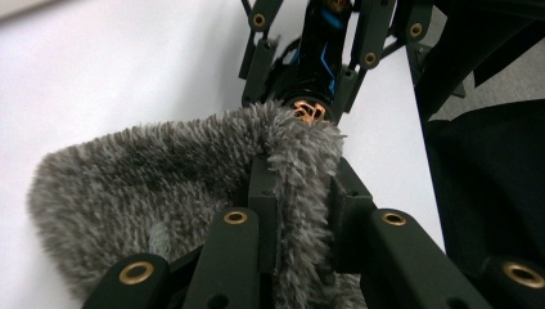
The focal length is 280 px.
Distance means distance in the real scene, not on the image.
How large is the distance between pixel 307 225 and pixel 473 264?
24.0cm

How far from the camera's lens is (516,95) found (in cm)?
134.6

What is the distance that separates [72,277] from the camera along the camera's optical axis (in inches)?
4.23

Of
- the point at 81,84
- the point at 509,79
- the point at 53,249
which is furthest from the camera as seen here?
the point at 509,79

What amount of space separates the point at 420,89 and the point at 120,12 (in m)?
0.444

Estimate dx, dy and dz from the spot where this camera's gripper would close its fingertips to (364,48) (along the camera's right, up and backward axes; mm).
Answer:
(33, 56, -14)

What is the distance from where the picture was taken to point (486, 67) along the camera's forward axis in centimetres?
97.6

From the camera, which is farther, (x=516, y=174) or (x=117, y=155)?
(x=516, y=174)

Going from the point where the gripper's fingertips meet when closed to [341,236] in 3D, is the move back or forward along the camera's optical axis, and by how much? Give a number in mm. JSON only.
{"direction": "back", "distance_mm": 35}

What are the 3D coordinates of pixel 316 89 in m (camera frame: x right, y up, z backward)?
(0.018, 0.026, -0.112)

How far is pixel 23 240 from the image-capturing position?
0.131 meters

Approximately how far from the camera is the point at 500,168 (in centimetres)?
26.5

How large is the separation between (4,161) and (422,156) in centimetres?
26.1

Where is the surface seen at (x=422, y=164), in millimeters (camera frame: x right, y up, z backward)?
(110, -7, -204)

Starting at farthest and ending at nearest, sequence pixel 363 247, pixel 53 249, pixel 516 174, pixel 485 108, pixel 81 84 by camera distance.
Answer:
1. pixel 485 108
2. pixel 516 174
3. pixel 81 84
4. pixel 53 249
5. pixel 363 247

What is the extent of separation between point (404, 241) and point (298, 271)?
1.21 inches

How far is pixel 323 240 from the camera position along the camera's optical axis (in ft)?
0.266

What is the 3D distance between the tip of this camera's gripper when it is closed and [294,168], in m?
0.028

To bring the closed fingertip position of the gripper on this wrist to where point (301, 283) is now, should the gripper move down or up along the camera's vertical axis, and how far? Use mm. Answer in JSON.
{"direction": "down", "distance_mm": 29}

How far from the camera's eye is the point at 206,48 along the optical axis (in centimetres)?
21.4

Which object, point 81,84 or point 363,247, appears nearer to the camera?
point 363,247

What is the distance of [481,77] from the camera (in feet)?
3.300

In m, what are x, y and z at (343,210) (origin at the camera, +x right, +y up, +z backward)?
(0.020, -0.015, -0.077)

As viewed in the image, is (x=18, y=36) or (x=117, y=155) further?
(x=18, y=36)

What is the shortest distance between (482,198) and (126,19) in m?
0.345

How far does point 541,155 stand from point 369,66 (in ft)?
0.857

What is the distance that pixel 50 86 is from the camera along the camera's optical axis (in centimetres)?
17.2
